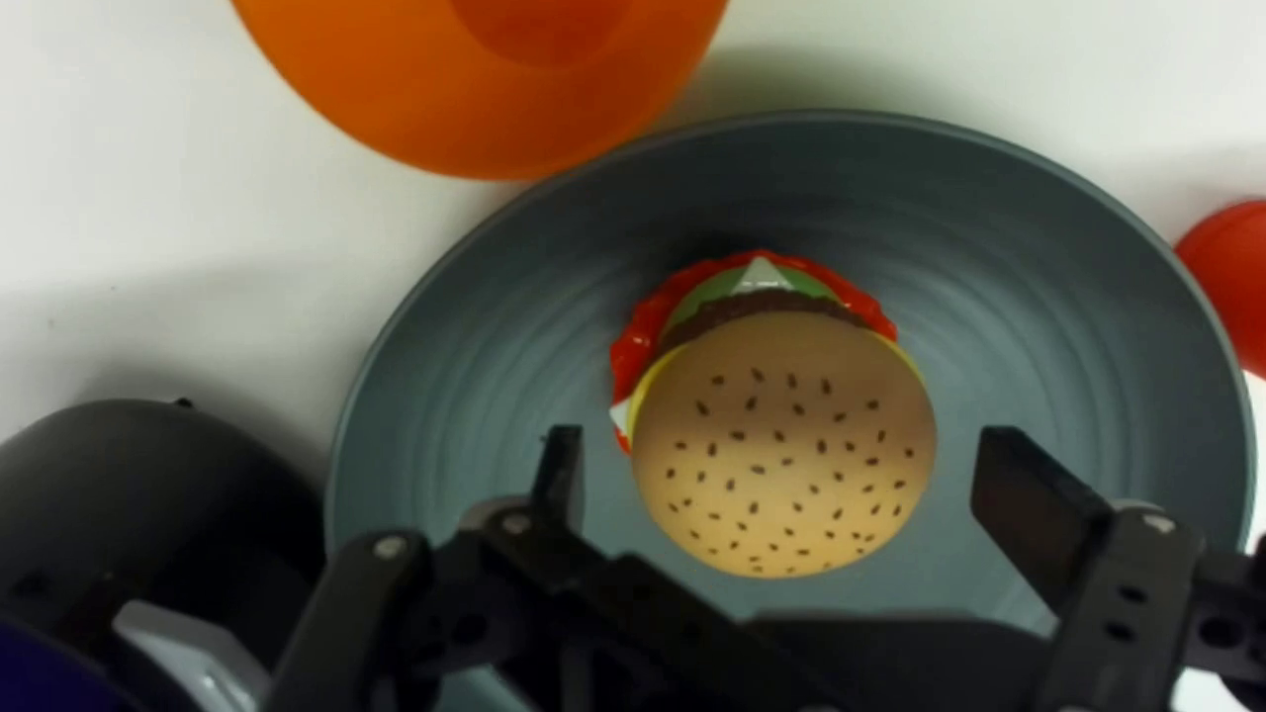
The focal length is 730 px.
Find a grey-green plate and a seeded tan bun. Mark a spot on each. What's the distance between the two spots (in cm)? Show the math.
Grey-green plate: pixel (1048, 310), depth ~ 19.7 cm
Seeded tan bun: pixel (784, 428), depth ~ 14.7 cm
Gap across the image ~ 8.6 cm
Depth gap = 19.7 - 14.7 = 5.0 cm
Total distance = sqrt(gap across the image**2 + depth gap**2) = sqrt(8.6**2 + 5.0**2) = 9.9 cm
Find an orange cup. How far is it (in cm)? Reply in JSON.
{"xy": [486, 87], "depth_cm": 16.4}
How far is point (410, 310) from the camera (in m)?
0.171
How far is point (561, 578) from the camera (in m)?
0.097
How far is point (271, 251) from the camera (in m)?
0.205
